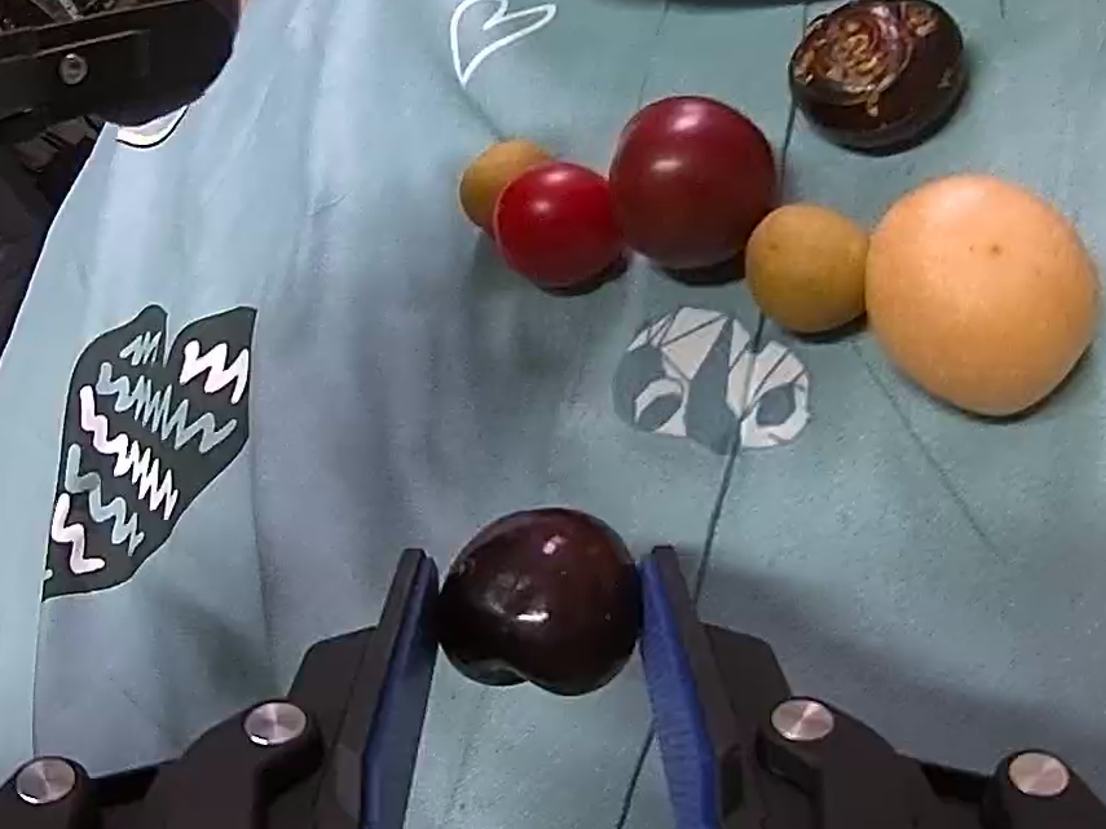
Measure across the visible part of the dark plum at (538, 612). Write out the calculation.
Actual size ≈ 2.6 cm
Edges: (528, 683), (554, 508)
Apparent size = sqrt((554 - 528)^2 + (683 - 508)^2) = 177 px
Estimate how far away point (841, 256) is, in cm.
14.6
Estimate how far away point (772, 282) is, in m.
0.153
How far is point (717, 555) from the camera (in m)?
0.156
